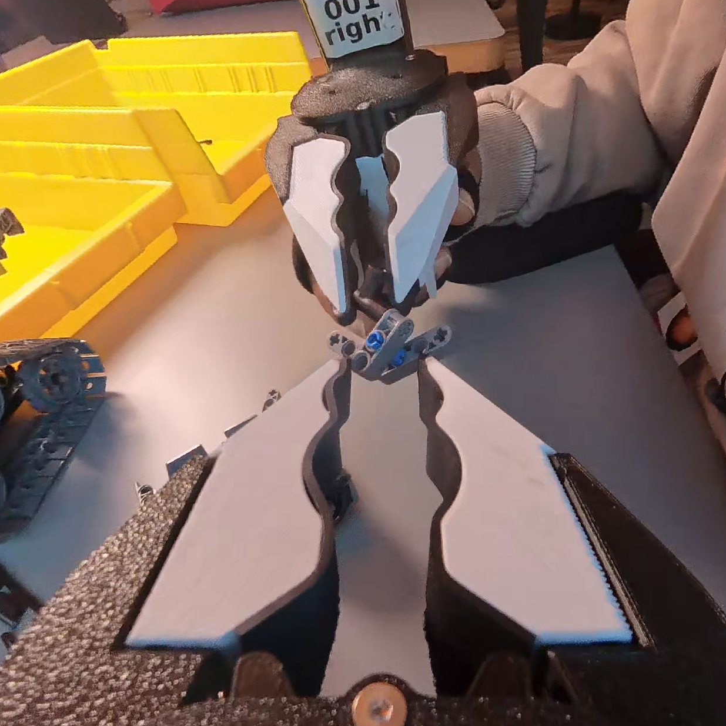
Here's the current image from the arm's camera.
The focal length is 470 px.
> Work out how far the surface at [22, 605] is from the camera's viewpoint. Measure in centimeters. No need to be exact. Format: JSON
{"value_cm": 22}
> Give me the depth of the grey table at pixel [532, 336]. Measure in centimeters. No need to be exact. Format: JSON
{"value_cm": 30}
> how far apart the grey table at pixel [532, 336] and the surface at [22, 605]
Measure in centimeters. No need to be exact. Format: JSON
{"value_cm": 31}
> How far do you reckon the surface at [180, 615] is from the surface at [676, 719]? Measure in centimeters. No need to be exact. Format: JSON
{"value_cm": 6}
> Which is closer: the surface at [180, 615], the surface at [136, 288]? Format: JSON
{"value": "surface at [180, 615]"}
> How far is the surface at [724, 186] from me, looking through this camera? Measure in centimeters. No need to be exact. Format: JSON
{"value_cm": 22}
> depth of the surface at [66, 605]
Measure in centimeters. No need to be exact. Format: JSON
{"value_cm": 7}
> Measure the surface at [136, 288] to the surface at [724, 186], straight line. Measure in centimeters. No need to be exact. Format: JSON
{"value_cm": 40}
